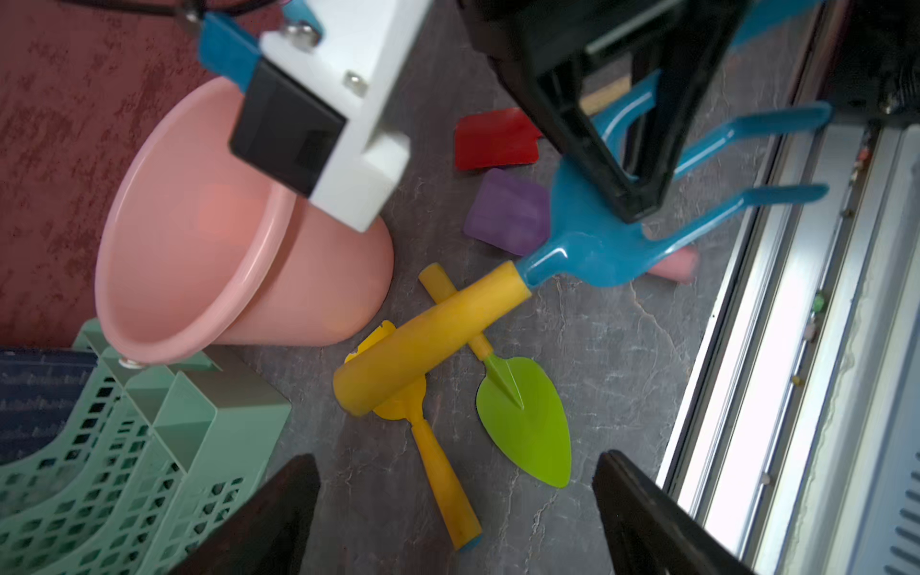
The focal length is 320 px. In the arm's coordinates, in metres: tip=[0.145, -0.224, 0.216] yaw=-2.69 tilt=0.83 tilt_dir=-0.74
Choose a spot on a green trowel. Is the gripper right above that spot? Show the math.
Green trowel: pixel (519, 404)
Spot straight below the gripper: (547, 415)
Gap right in the image: about -0.025 m
Gap up in the image: about 0.008 m
Image right, in the arm's axes = (cos(yaw), sin(yaw)) = (cos(-2.69), sin(-2.69)) = (-0.900, -0.436)
Image up, in the arm's axes = (-sin(yaw), cos(yaw)) = (0.436, -0.900)
Move = gap right * image right + gap up * image up = -0.025 * (-0.900, -0.436) + 0.008 * (0.436, -0.900) = (0.026, 0.004) m
New position = tip + move = (0.145, -0.224) + (0.026, 0.004) = (0.171, -0.220) m
Distance to move = sqrt(0.026^2 + 0.004^2) = 0.026 m
Lined up (within 0.02 m)? 0.026 >= 0.02, so no
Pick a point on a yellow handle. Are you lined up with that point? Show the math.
Yellow handle: pixel (436, 334)
Spot straight below the gripper: (547, 415)
Gap right in the image: about -0.021 m
Gap up in the image: about 0.041 m
Image right, in the arm's axes = (cos(yaw), sin(yaw)) = (cos(-2.69), sin(-2.69)) = (-0.900, -0.436)
Image up, in the arm's axes = (-sin(yaw), cos(yaw)) = (0.436, -0.900)
Move = gap right * image right + gap up * image up = -0.021 * (-0.900, -0.436) + 0.041 * (0.436, -0.900) = (0.037, -0.028) m
New position = tip + move = (0.145, -0.224) + (0.037, -0.028) = (0.182, -0.252) m
Distance to move = sqrt(0.037^2 + (-0.028)^2) = 0.046 m
Lined up (within 0.02 m)? 0.046 >= 0.02, so no
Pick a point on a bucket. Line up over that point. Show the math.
Bucket: pixel (225, 262)
Spot straight below the gripper: (547, 415)
Gap right in the image: about -0.308 m
Gap up in the image: about 0.143 m
Image right, in the arm's axes = (cos(yaw), sin(yaw)) = (cos(-2.69), sin(-2.69)) = (-0.900, -0.436)
Image up, in the arm's axes = (-sin(yaw), cos(yaw)) = (0.436, -0.900)
Move = gap right * image right + gap up * image up = -0.308 * (-0.900, -0.436) + 0.143 * (0.436, -0.900) = (0.340, 0.006) m
New position = tip + move = (0.145, -0.224) + (0.340, 0.006) = (0.485, -0.218) m
Distance to move = sqrt(0.340^2 + 0.006^2) = 0.340 m
Already lined up (within 0.02 m)? 0.340 >= 0.02, so no
